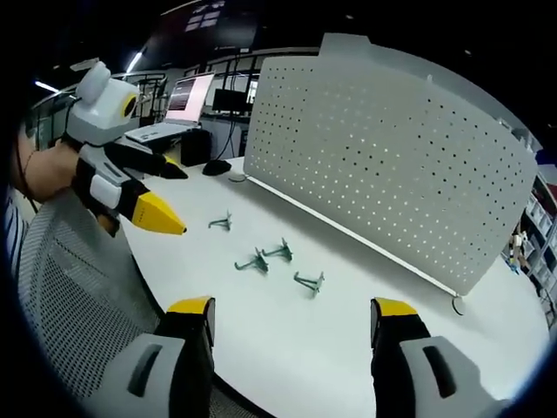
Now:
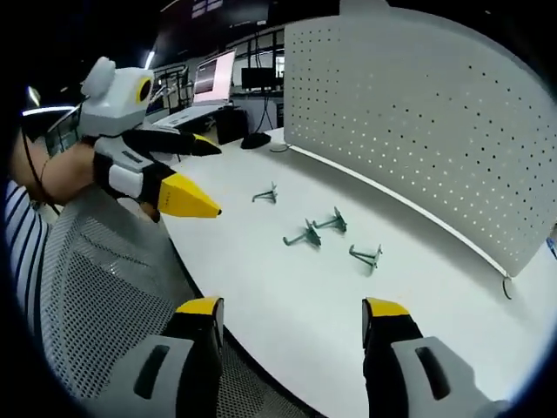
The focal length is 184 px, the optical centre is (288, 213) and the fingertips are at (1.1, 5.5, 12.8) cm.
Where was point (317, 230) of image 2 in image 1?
[265, 257]
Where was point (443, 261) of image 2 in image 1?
[385, 285]
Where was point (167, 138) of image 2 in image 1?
[142, 156]
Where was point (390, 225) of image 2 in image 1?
[333, 254]
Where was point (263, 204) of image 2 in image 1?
[218, 230]
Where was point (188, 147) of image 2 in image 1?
[159, 169]
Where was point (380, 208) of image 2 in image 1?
[325, 240]
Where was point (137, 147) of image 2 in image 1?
[116, 161]
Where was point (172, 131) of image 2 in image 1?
[147, 151]
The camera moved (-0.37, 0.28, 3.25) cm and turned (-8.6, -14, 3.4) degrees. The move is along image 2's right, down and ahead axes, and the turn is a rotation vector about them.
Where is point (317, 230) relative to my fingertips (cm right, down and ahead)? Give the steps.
Match in image 1: (265, 257)
Lens distortion: small
Corrected for the turn = (265, 257) rotated by (8.6, 14, -3.4) degrees = (312, 228)
Parallax in x = 312 - 317 = -5 px, too small to triangulate
Depth ≈ 27.2 cm
Right of the camera = (x - centre x) · depth / focal length = (317 - 288) · 27.2 / 184 = 4.3 cm
Down from the camera = (y - centre y) · depth / focal length = (230 - 213) · 27.2 / 184 = 2.5 cm
Offset = (right, down, depth) - fingertips = (4.3, 2.5, 27.2) - (1.1, 5.5, 12.8) = (3.2, -3.0, 14.4) cm
Between the fingers? no
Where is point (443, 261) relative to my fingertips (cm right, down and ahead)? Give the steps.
Match in image 1: (385, 285)
Lens distortion: too large to triangulate
Depth ≈ 21.3 cm
Right of the camera ≈ 25.1 cm
Down from the camera ≈ 7.8 cm
Offset = (right, down, depth) - fingertips = (25.1, 7.8, 21.3) - (1.1, 5.5, 12.8) = (24.0, 2.3, 8.5) cm
Between the fingers? no
